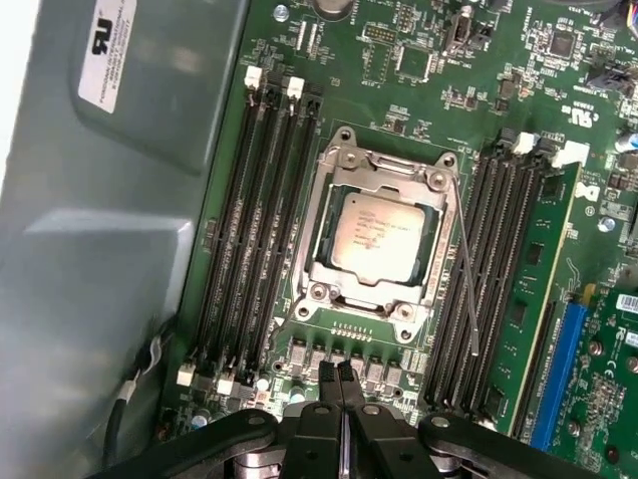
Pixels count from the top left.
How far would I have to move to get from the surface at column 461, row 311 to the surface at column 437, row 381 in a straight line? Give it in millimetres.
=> The distance of the surface at column 461, row 311 from the surface at column 437, row 381 is about 40 mm.
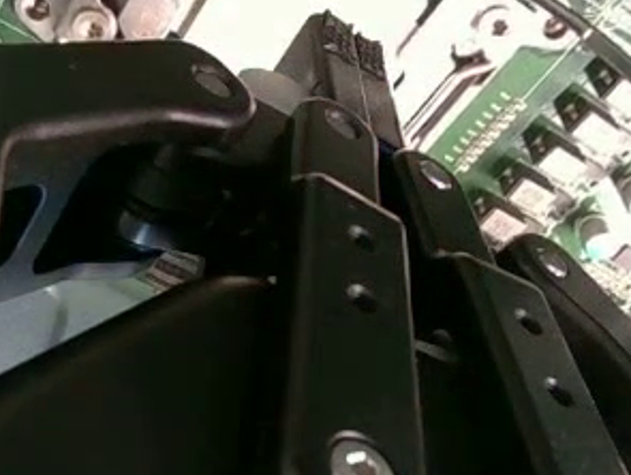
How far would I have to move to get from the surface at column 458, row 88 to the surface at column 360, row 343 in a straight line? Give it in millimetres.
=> The distance of the surface at column 458, row 88 from the surface at column 360, row 343 is about 115 mm.
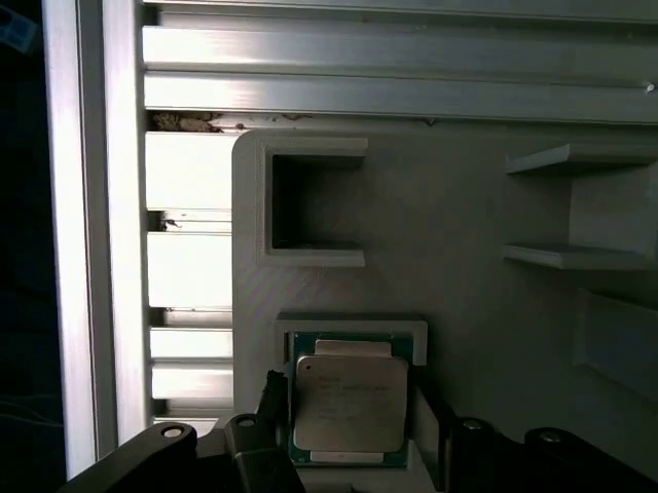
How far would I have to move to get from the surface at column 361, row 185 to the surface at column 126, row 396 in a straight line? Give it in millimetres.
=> The distance of the surface at column 361, row 185 from the surface at column 126, row 396 is about 131 mm.
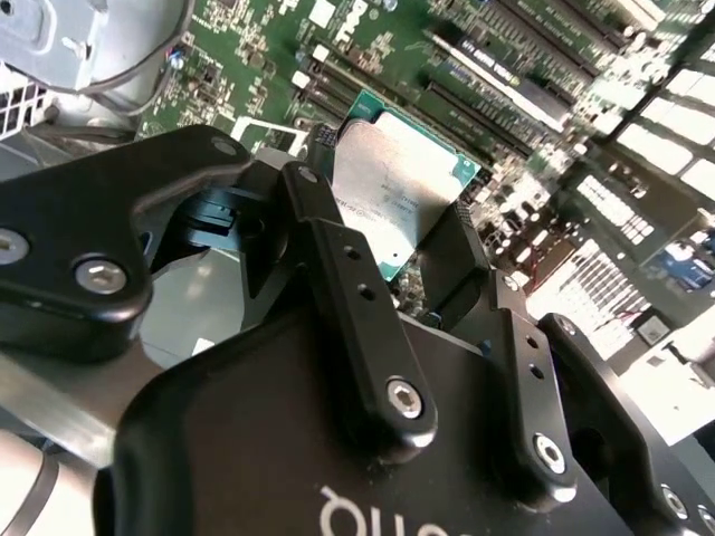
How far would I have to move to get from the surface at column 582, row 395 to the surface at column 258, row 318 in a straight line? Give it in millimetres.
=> The distance of the surface at column 582, row 395 from the surface at column 258, row 318 is about 81 mm.
